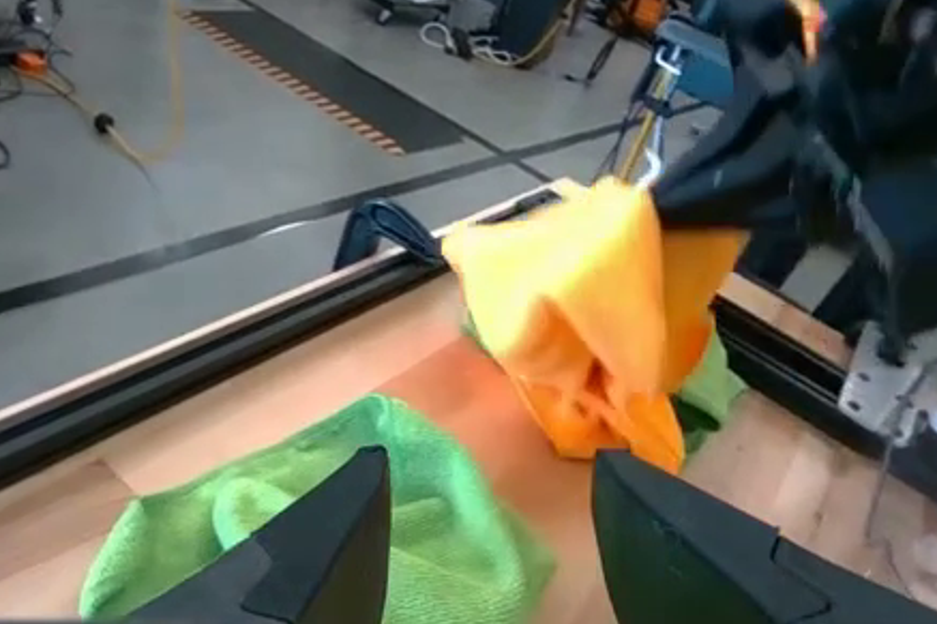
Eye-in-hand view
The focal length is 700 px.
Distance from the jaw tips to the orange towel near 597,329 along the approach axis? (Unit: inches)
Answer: 8 inches.
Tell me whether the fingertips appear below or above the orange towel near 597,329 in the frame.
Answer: Below.
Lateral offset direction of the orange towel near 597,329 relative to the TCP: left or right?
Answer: Right.
